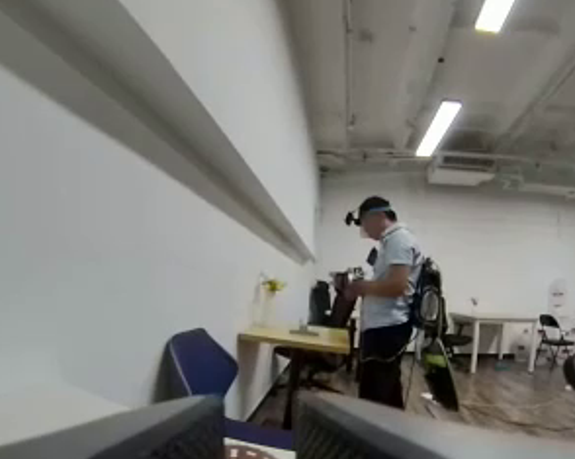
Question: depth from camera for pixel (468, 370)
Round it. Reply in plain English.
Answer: The depth is 3.3 m.

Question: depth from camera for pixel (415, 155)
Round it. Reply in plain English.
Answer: The depth is 3.8 m.

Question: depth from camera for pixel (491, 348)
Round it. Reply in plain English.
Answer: The depth is 3.8 m.

